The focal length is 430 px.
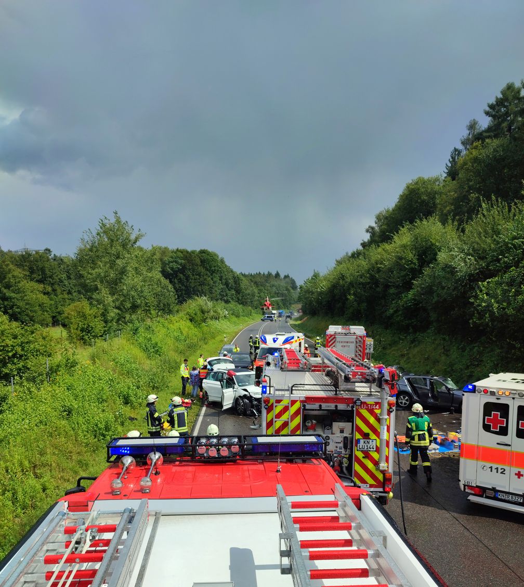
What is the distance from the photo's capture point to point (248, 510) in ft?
12.1

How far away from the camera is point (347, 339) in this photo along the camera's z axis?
20.2m

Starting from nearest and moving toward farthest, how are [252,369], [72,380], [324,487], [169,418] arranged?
[324,487], [169,418], [72,380], [252,369]

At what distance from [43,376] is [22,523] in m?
7.26

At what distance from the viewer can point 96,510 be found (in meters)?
3.45

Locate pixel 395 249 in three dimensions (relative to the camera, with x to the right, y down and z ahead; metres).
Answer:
(9.78, -3.25, 31.34)

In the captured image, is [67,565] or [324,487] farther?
[324,487]

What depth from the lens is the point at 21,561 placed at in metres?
2.55

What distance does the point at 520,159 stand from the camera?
28.7 meters

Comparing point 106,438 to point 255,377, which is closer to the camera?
point 106,438

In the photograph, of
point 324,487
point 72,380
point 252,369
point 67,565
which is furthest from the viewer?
point 252,369

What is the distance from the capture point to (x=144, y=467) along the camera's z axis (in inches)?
185

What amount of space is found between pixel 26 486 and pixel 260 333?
144 feet

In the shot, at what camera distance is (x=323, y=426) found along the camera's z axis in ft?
26.6

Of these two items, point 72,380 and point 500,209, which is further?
point 500,209

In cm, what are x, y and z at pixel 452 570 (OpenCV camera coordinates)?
(281, 407, 632)

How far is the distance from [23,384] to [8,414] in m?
2.54

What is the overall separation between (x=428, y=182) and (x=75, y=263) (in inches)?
1659

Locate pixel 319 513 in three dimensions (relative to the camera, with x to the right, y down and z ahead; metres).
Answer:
(0.47, 1.80, 3.51)

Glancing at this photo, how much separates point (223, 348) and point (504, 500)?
21874 mm

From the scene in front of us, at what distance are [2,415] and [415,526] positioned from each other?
32.1ft

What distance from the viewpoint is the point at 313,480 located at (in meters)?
4.36

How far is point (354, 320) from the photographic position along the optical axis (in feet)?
146
